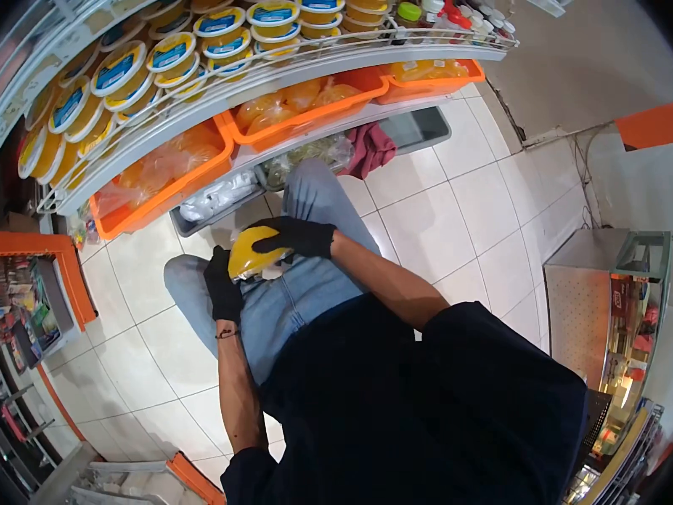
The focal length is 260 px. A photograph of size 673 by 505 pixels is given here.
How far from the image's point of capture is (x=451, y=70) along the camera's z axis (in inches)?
19.04

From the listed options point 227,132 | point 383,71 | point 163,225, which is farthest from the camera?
point 163,225

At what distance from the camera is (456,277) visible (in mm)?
1117

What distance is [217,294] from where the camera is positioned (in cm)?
43.5

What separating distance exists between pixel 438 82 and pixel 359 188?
24.14 inches

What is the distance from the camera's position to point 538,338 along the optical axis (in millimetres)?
1227

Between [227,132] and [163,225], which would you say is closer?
[227,132]

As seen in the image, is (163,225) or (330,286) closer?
(330,286)

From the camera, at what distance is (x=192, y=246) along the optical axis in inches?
35.88

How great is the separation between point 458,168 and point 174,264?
1232mm

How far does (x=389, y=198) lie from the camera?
1066mm

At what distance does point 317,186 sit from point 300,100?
0.588 feet

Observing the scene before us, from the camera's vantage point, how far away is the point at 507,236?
1189 millimetres

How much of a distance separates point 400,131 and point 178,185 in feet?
2.79

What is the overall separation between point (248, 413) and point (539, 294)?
167.5 cm

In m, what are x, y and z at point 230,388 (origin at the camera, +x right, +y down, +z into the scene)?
(-0.180, 0.233, 0.371)

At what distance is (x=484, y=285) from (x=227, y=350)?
1201mm

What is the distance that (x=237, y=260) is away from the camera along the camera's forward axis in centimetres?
41.9

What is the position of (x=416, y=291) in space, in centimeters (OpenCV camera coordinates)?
(12.4, 6.1, 38.5)

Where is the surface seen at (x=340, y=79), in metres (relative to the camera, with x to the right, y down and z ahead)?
(0.008, -0.336, 0.422)

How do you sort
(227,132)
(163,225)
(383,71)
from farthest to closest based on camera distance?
(163,225), (383,71), (227,132)

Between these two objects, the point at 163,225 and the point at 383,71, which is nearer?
the point at 383,71

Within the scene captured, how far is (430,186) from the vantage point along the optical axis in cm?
110.1
